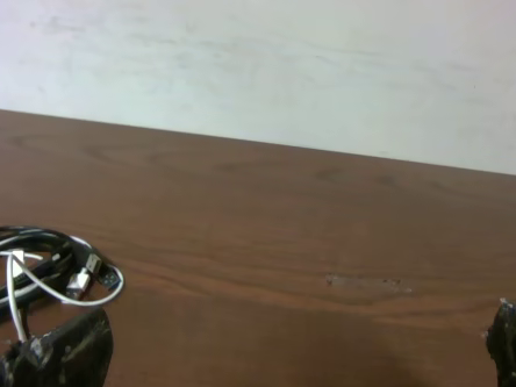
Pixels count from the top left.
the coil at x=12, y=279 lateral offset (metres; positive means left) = +0.216
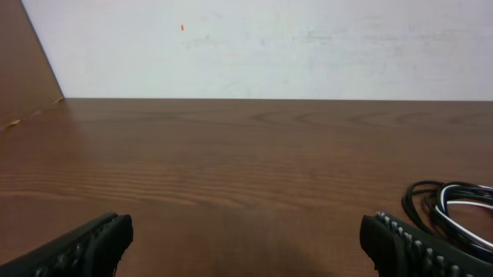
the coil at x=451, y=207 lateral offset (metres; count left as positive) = -0.256
